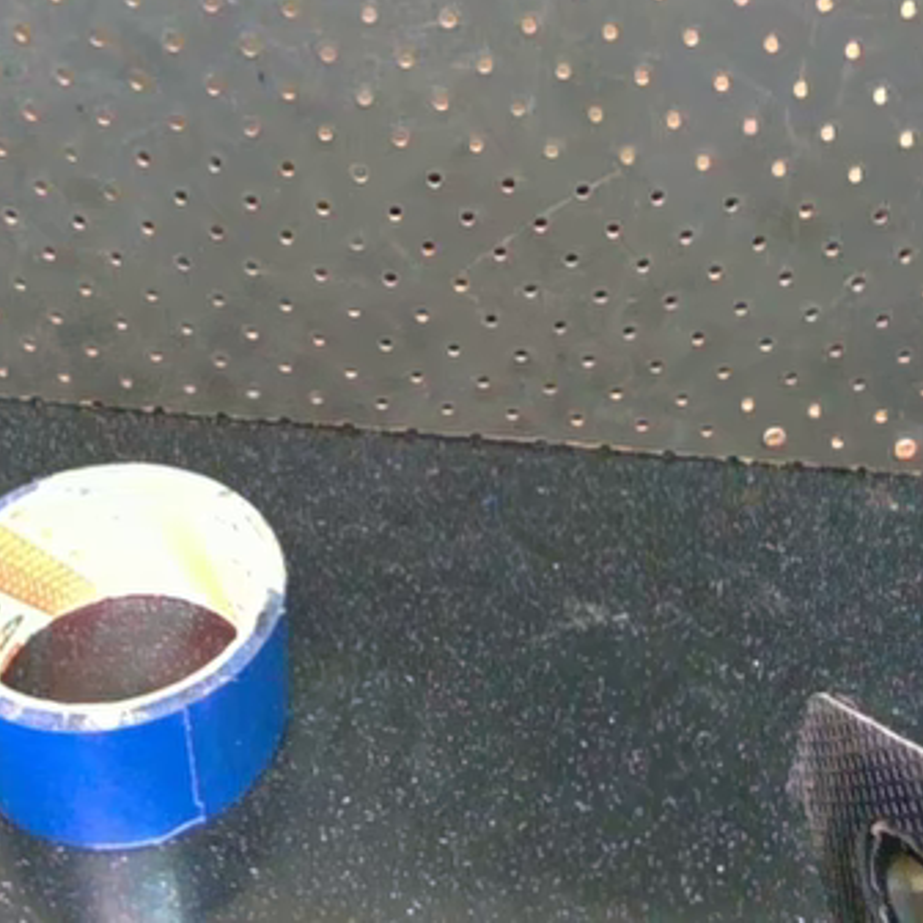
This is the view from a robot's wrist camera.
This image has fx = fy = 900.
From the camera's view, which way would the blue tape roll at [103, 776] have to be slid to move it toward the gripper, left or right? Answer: right
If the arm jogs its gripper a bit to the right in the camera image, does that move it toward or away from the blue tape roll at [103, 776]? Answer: away from
